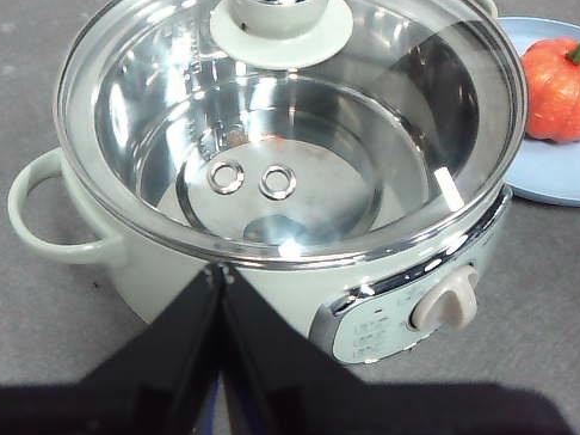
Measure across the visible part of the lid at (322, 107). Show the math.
Real span ≈ 23.4 cm
Edge pixels: (56, 101), (524, 112)
Apparent span = sqrt((524 - 56)^2 + (112 - 101)^2) = 468 px
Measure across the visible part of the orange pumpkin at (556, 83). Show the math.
Real span ≈ 7.8 cm
Edge pixels: (556, 38), (556, 141)
Apparent span = 141 - 38 = 103 px
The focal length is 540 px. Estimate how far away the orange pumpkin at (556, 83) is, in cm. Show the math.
Depth = focal length * real span / apparent span = 540 * 7.8 / 103 = 40.9 cm
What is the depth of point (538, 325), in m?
0.338
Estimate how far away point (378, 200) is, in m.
0.342
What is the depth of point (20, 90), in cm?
51.4
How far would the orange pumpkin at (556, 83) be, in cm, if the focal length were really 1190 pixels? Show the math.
Depth = focal length * real span / apparent span = 1190 * 7.8 / 103 = 90.1 cm
